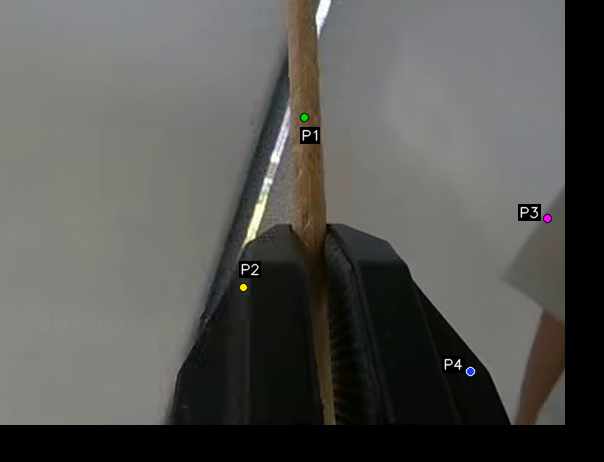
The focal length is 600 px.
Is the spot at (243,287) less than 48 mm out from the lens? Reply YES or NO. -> NO
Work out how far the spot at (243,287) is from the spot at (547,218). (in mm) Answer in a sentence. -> The actual distance between the spot at (243,287) and the spot at (547,218) is close to 880 mm.
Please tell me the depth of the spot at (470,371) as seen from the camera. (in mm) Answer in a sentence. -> The spot at (470,371) has a depth from the camera of 69 mm.
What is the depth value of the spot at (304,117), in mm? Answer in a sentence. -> Along the camera's viewing axis, the spot at (304,117) is 103 mm out.
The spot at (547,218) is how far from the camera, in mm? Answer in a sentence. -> The spot at (547,218) is at a depth of 867 mm.
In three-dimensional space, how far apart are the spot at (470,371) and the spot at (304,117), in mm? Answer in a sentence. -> Taking depth into account, the spot at (470,371) and the spot at (304,117) are 52 mm apart.
